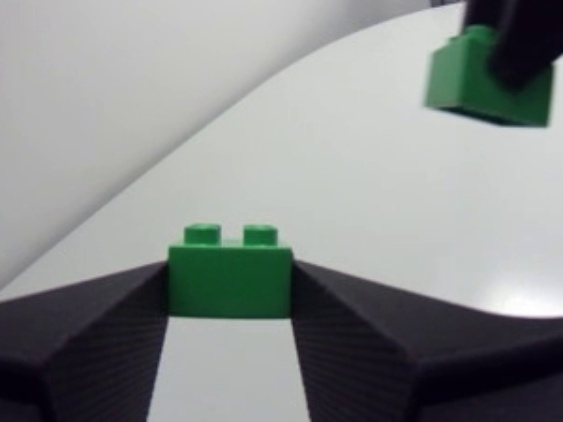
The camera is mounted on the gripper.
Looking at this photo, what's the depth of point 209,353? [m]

Estimated at 0.371 m.

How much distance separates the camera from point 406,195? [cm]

Its depth is about 44.2 cm.

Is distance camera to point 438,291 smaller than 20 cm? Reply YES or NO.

NO.

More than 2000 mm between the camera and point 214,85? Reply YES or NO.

NO.

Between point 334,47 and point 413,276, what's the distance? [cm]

I get 59.8 cm.

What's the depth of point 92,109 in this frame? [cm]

60.5 cm or so.

